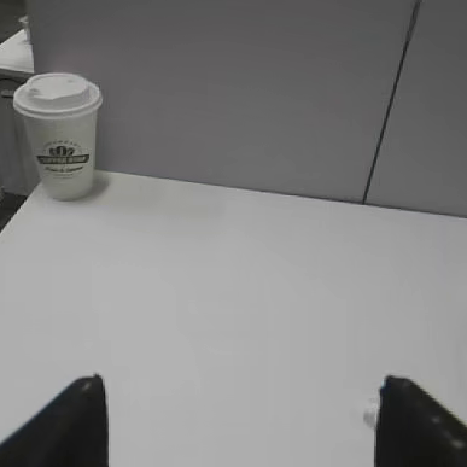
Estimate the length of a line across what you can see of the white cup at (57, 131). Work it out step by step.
Real size ≈ 13.4 cm
Edge pixels: (57, 74), (57, 198)
Apparent size = 198 - 74 = 124 px
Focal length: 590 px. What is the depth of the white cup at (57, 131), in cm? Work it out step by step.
Distance from the camera = focal length × real size / apparent size = 590 × 13.4 / 124 = 63.8 cm
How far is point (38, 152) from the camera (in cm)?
64.0
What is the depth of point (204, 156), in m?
0.71
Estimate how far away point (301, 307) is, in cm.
57.6
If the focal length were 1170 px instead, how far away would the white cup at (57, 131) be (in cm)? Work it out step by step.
Distance from the camera = focal length × real size / apparent size = 1170 × 13.4 / 124 = 126.4 cm
